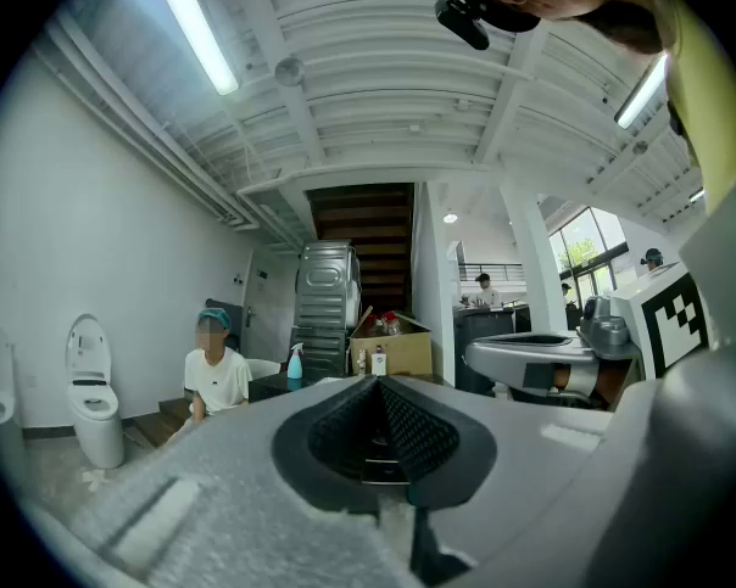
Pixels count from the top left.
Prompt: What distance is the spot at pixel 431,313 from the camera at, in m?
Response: 1.75 m

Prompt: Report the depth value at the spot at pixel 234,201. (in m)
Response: 1.76 m

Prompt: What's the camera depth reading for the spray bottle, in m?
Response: 0.99 m

